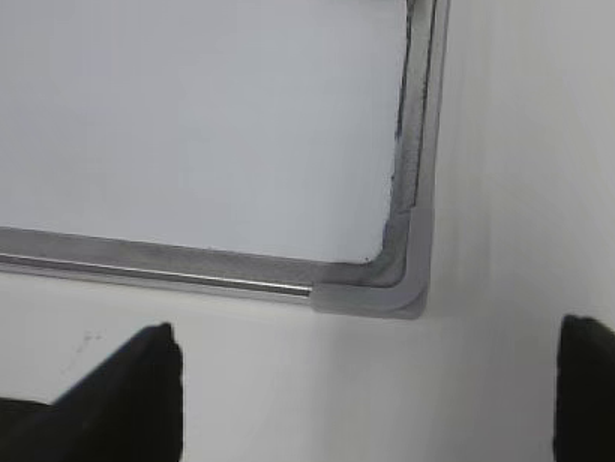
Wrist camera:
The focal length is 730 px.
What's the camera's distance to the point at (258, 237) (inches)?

12.5 in

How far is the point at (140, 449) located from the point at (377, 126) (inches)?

9.5 in

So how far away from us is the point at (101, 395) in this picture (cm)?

9.6 cm

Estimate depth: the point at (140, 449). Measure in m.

0.103 m

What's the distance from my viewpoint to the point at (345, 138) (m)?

0.326 m

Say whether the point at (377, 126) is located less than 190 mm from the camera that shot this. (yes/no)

no

